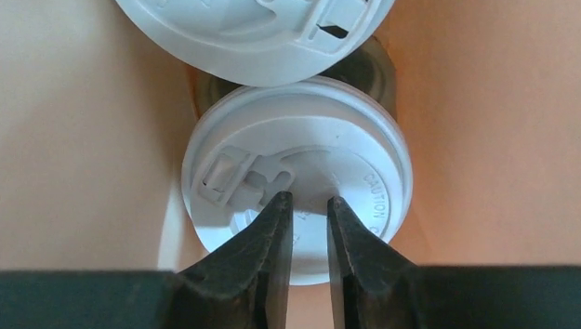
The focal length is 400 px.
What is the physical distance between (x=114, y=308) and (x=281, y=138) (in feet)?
0.412

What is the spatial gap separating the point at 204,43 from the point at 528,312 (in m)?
0.128

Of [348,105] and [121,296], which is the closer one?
[121,296]

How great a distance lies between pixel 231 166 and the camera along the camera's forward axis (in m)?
0.162

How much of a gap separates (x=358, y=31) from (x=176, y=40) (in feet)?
0.202

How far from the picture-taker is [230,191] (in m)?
0.165

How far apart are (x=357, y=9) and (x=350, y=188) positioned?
7.1 cm

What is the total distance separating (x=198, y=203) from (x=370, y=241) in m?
0.097

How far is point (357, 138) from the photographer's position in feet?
0.506

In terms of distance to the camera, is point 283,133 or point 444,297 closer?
point 444,297

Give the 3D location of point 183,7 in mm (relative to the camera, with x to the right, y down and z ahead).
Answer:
(-34, -51, 131)

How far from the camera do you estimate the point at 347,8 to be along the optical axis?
126mm

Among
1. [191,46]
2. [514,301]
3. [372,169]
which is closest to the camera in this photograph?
[514,301]

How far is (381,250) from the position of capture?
0.293 ft

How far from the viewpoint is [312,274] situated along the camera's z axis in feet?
0.581

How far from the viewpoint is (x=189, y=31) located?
0.446 ft

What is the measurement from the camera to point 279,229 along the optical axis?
10.9 centimetres

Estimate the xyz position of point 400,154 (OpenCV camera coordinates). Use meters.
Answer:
(0.046, -0.004, 0.166)

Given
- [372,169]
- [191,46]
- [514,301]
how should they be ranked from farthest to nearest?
[372,169] > [191,46] > [514,301]

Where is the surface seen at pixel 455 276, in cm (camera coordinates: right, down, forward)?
(1.4, 0.9, 3.3)

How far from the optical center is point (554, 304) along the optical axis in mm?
31

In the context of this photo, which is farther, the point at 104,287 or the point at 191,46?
the point at 191,46

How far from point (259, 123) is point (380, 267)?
3.35 inches
